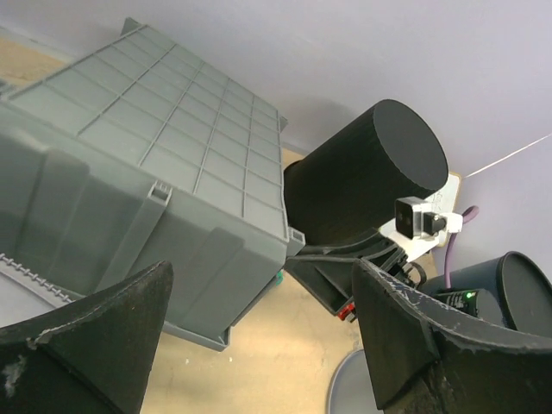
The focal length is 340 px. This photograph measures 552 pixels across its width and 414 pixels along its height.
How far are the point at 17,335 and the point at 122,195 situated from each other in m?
0.215

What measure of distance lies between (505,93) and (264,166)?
0.628m

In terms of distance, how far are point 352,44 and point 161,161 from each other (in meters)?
0.470

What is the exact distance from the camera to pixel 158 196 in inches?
10.78

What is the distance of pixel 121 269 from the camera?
306 mm

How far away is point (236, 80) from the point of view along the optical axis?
668 millimetres

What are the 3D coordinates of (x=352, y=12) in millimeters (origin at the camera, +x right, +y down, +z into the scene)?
(121, -332, 559)

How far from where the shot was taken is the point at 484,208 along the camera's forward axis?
0.929 metres

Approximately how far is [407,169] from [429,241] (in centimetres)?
19.8

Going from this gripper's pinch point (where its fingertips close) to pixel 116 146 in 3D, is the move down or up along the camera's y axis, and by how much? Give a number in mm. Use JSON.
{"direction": "up", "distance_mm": 78}

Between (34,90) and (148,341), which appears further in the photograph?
(34,90)

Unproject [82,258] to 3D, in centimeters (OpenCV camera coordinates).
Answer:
(-17.8, 4.3, 29.9)

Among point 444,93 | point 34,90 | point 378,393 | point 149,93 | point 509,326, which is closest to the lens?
point 378,393

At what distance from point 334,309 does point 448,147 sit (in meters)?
0.704

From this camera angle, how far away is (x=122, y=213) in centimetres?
27.7

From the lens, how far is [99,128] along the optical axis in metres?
0.279

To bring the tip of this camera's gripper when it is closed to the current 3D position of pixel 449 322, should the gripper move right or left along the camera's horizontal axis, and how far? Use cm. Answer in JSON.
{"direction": "right", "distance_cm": 4.9}

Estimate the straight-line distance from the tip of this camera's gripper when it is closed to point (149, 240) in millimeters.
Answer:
179

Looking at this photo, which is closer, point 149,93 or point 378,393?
point 378,393

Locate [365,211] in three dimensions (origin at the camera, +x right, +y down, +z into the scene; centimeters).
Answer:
(15.0, 0.3, 59.4)

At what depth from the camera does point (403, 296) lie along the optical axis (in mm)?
100

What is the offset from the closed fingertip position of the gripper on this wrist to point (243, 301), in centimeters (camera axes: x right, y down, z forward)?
(-3.0, 7.1, 20.4)

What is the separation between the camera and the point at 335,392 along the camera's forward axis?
0.611m

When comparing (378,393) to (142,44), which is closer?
(378,393)

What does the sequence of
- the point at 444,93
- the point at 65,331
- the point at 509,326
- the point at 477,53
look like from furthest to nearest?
the point at 444,93 → the point at 477,53 → the point at 509,326 → the point at 65,331

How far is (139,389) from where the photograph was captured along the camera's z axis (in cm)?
11.2

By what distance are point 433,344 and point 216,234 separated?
243 millimetres
